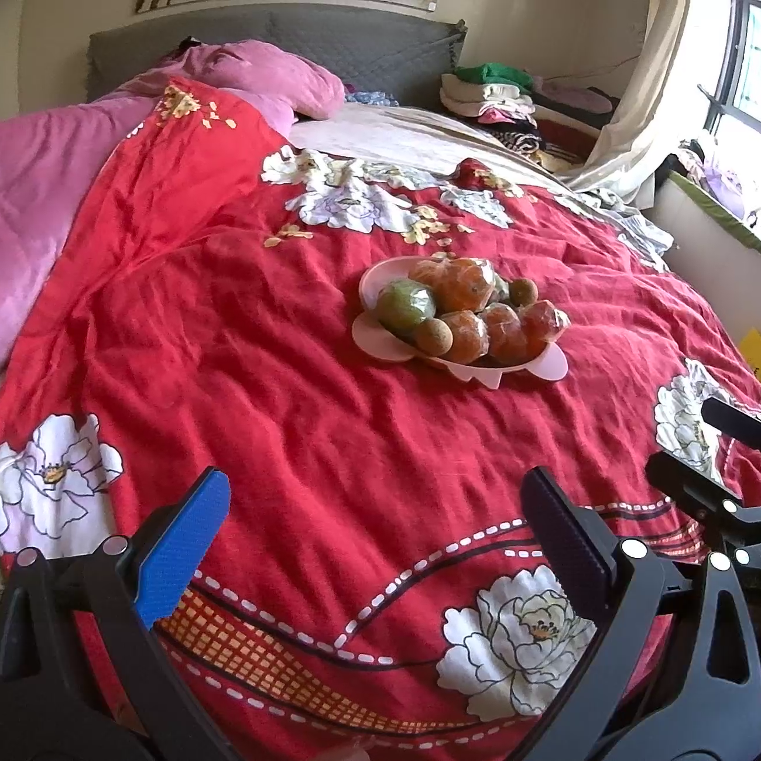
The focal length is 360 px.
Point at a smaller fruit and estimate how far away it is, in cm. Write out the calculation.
Pixel: (433, 336)
Edge pixels: (420, 324), (447, 351)
Size in the image = sqrt((447 - 420)**2 + (351 - 324)**2) = 38 px
True size ~ 2.4 cm
Depth = focal length * true size / size in the image = 360 * 2.4 / 38 = 22.7 cm
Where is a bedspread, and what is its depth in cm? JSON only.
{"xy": [374, 590], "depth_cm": 13.8}
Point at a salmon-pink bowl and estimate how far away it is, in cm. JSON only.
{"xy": [372, 336], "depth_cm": 22.9}
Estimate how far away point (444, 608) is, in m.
0.139
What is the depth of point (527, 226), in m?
0.439
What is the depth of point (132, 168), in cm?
24.4
